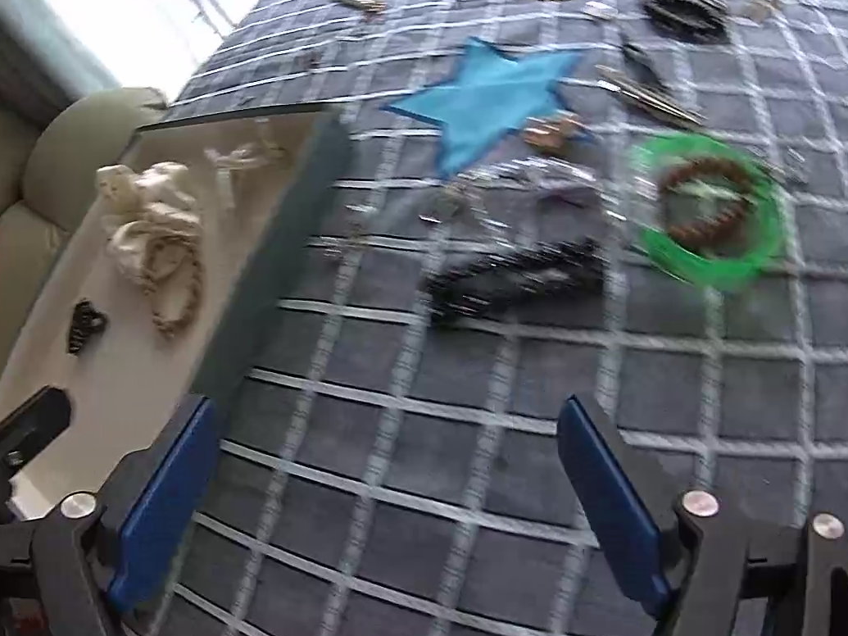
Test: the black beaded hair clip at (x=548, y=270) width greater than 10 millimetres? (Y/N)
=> Y
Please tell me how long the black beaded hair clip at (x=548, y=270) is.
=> roughly 78 millimetres
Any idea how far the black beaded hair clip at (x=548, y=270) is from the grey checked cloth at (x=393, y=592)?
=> roughly 147 millimetres
